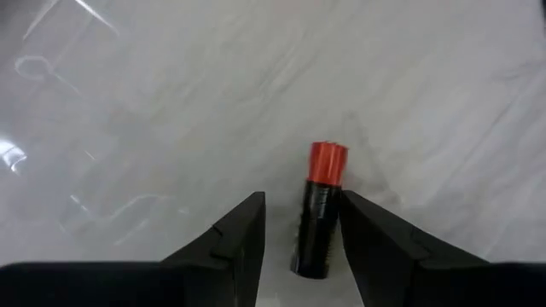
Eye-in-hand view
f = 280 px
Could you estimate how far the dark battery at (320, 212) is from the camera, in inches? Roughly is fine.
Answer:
4 in, roughly.
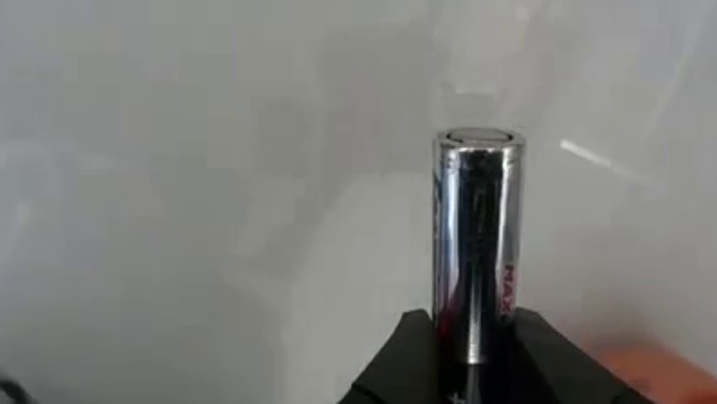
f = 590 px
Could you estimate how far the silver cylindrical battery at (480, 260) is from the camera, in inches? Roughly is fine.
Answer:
3 in, roughly.
